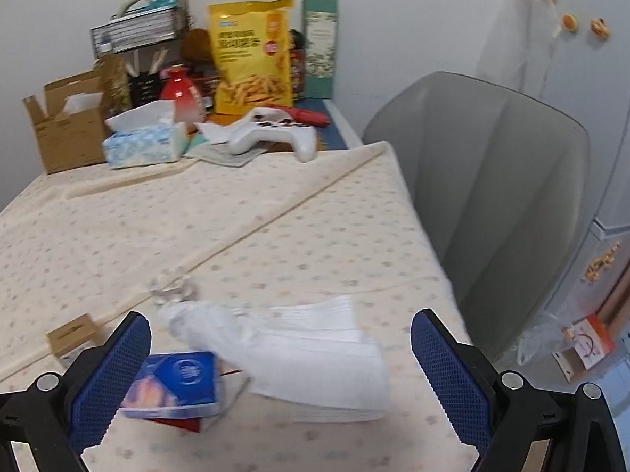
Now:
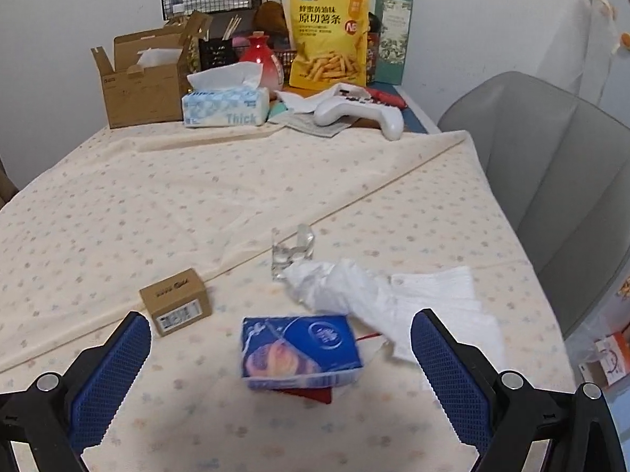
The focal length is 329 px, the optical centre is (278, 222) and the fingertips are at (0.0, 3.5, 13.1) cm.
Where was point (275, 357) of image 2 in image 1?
[144, 391]
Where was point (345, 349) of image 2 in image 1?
[203, 385]
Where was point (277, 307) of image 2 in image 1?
[164, 344]
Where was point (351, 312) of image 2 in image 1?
[212, 350]
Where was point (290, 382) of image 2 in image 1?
[154, 413]
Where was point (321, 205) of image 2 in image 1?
[213, 242]
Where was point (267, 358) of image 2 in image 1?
[138, 392]
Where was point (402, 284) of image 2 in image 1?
[279, 317]
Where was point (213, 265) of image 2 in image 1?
[112, 308]
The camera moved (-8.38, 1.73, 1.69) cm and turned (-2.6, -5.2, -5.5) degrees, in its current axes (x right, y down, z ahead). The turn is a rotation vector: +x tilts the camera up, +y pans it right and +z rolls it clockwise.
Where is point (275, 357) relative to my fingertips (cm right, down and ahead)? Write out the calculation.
In image 1: (144, 391)
Lens distortion: too large to triangulate
Depth by eye ≈ 18.8 cm
Right of the camera ≈ -0.2 cm
Down from the camera ≈ 8.2 cm
From the fingertips = (right, down, depth) − fingertips = (-0.2, 8.2, 18.8) − (0.0, 3.5, 13.1) = (-0.2, 4.7, 5.7) cm
Between the fingers? no
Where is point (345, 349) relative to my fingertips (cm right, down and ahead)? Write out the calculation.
In image 1: (203, 385)
Lens distortion: too large to triangulate
Depth by eye ≈ 19.0 cm
Right of the camera ≈ 4.1 cm
Down from the camera ≈ 7.9 cm
From the fingertips = (right, down, depth) − fingertips = (4.1, 7.9, 19.0) − (0.0, 3.5, 13.1) = (4.1, 4.4, 5.9) cm
Between the fingers? no
